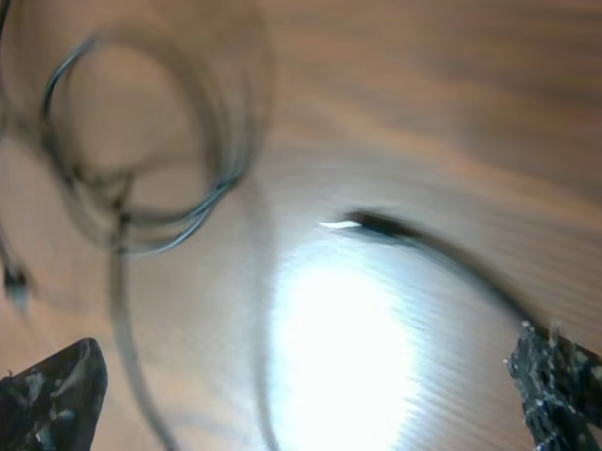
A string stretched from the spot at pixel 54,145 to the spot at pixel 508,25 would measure 12 in.
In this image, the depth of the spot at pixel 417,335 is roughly 8 in.
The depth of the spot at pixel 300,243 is 9 in.
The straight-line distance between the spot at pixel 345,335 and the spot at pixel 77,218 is 9 in.
